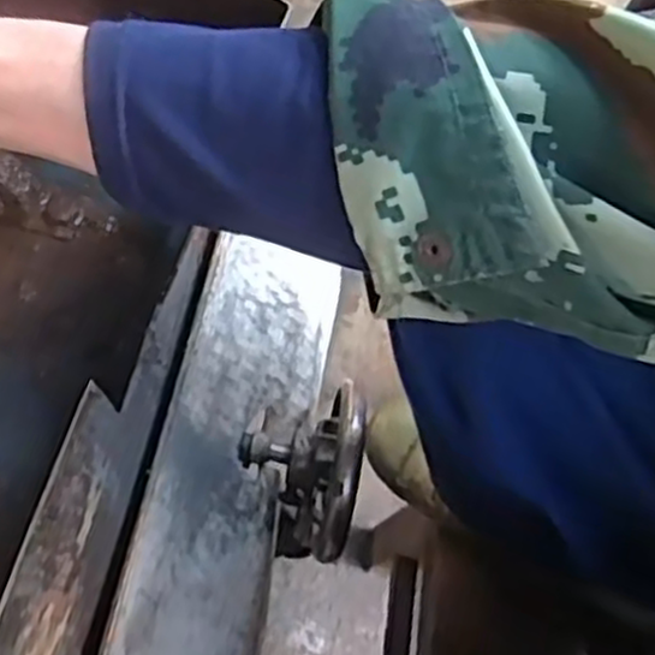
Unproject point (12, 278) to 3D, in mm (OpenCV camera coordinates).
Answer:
(-210, -31, 534)

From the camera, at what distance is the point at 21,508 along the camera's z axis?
1.571 feet

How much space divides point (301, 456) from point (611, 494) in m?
0.240

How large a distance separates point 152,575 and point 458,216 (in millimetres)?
302

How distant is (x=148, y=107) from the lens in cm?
25.6

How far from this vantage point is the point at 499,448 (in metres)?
0.365

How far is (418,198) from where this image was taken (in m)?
0.255

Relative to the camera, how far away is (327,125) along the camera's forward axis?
0.256 metres

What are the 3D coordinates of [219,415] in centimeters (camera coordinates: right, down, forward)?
(-6.7, 5.1, 51.3)

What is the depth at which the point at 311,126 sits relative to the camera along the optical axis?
256 millimetres

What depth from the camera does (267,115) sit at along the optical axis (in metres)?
0.256

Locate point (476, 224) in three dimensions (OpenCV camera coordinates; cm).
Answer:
(4.2, -3.1, 25.0)

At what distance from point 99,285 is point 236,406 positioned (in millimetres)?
119

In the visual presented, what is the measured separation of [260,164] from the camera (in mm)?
261

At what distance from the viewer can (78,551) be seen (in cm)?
38.1
